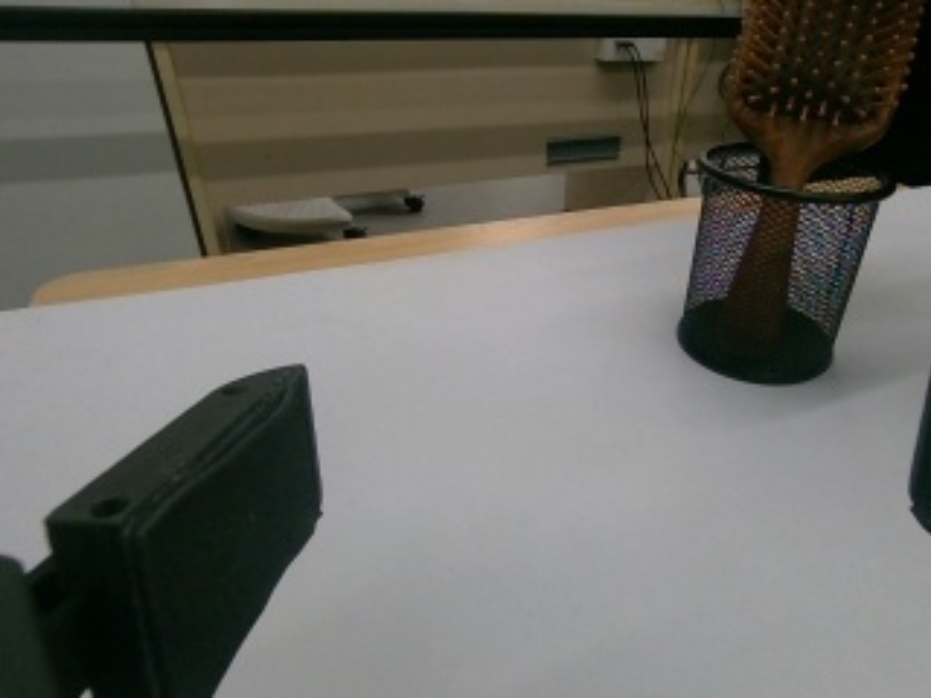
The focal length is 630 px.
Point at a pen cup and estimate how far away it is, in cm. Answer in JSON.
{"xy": [763, 306], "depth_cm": 29.8}
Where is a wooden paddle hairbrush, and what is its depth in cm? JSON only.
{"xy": [821, 50], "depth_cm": 29.9}
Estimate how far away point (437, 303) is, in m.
0.373
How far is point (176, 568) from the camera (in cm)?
6.1
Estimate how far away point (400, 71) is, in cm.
133.8
